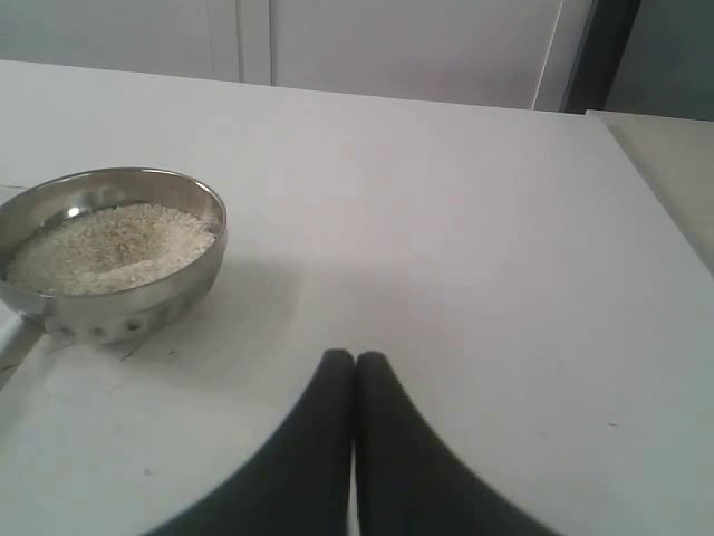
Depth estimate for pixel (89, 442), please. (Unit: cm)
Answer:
30.5 cm
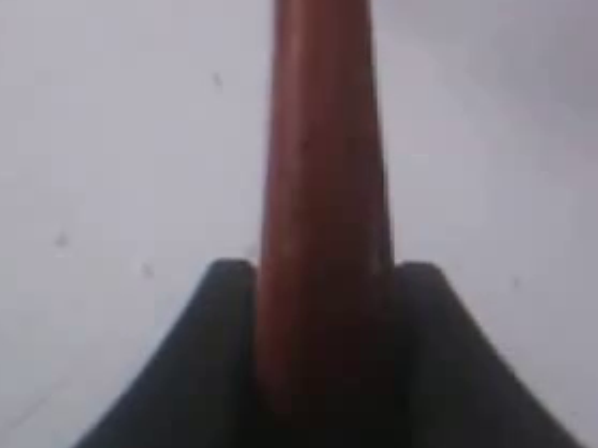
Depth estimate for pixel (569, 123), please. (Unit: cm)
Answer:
36.6 cm
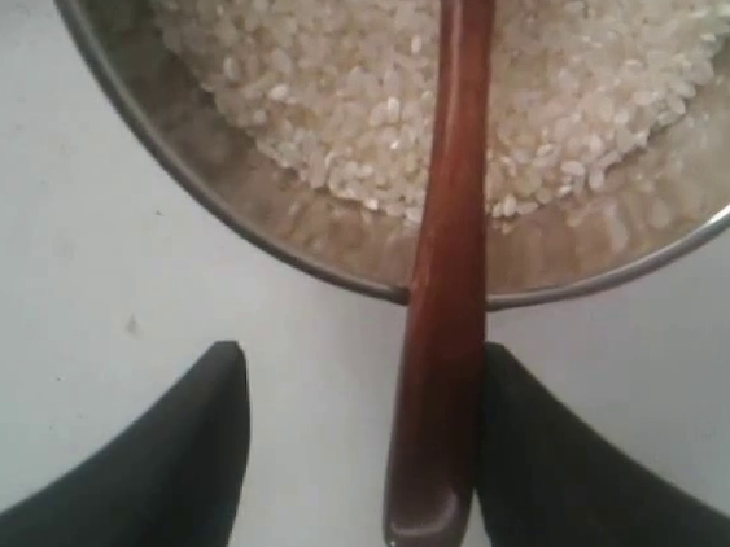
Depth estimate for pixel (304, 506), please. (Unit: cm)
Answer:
21.3 cm
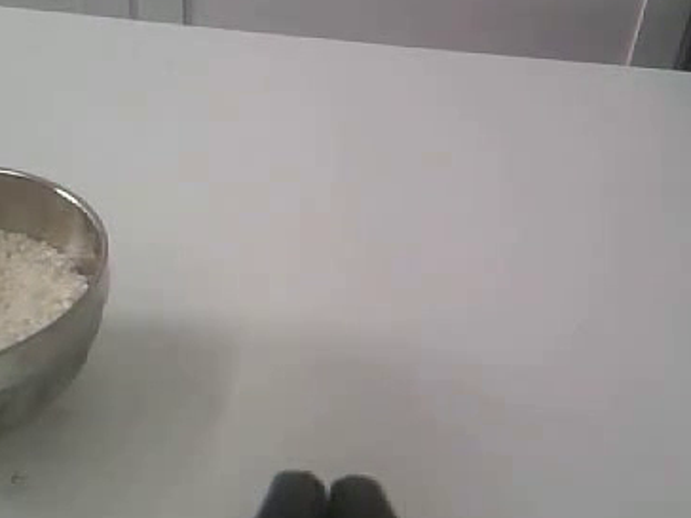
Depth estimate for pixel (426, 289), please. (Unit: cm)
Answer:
48.5 cm
